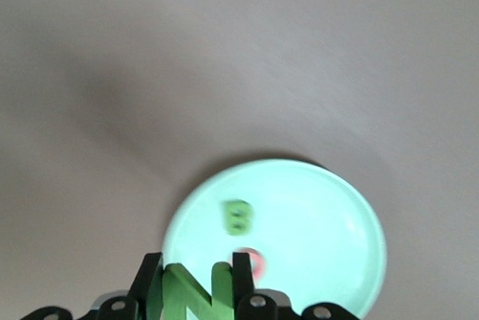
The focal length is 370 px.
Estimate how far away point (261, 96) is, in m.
0.325
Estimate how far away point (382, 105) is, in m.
0.328
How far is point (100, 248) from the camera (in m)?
0.355
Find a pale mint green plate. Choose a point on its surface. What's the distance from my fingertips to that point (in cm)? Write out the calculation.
Where the fingertips would meet: pixel (196, 272), depth ≈ 16.4 cm
Pale mint green plate: pixel (315, 231), depth ≈ 34.8 cm
Ahead = object depth − fingertip depth = 34.8 − 16.4 = 18.4 cm
Right of the fingertips ≈ 10.0 cm
Down from the fingertips ≈ 2.9 cm
Straight-line distance = √(ahead² + right² + down²) = √(18.4² + 10.0² + 2.9²) = 21.1 cm
